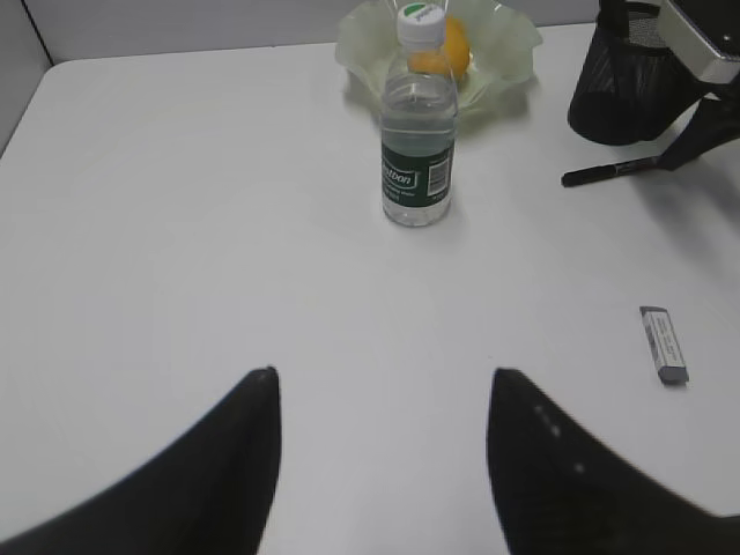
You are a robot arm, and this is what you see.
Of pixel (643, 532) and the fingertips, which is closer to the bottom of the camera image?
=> pixel (643, 532)
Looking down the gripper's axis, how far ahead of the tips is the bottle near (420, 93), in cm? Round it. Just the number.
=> 31
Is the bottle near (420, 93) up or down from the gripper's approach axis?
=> up
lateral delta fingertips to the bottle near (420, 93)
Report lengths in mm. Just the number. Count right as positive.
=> 30
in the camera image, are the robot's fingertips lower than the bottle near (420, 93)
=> yes
